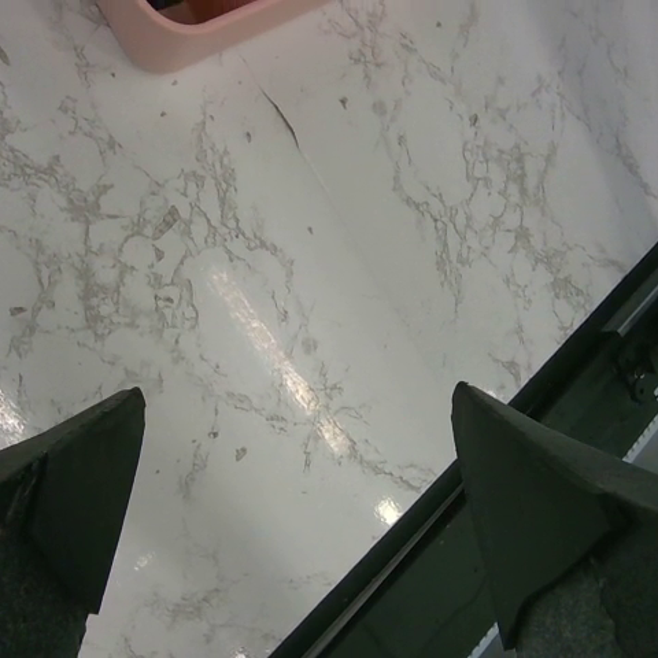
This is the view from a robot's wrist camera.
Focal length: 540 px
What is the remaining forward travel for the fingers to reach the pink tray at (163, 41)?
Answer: 22.4 cm
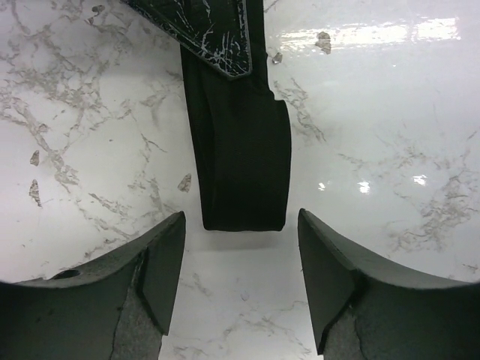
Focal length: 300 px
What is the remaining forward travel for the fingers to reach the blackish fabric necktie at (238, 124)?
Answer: 3.1 cm
